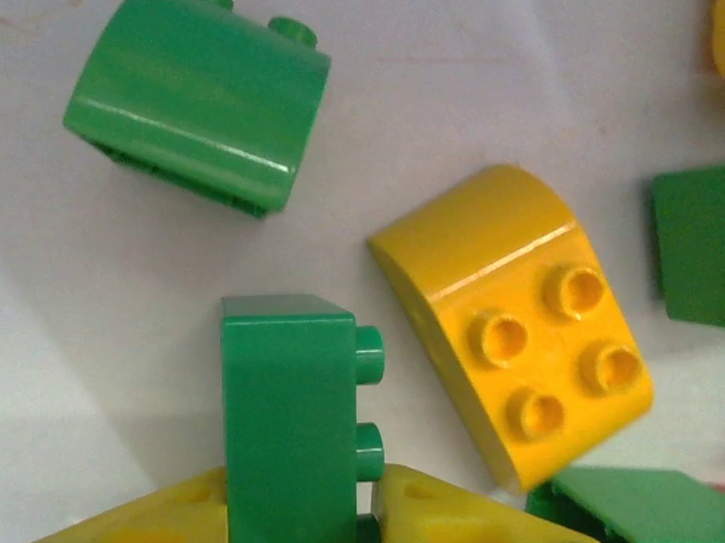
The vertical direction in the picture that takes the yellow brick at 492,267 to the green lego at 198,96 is up.
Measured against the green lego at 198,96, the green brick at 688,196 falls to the right in the image.
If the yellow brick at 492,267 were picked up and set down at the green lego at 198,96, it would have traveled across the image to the left.
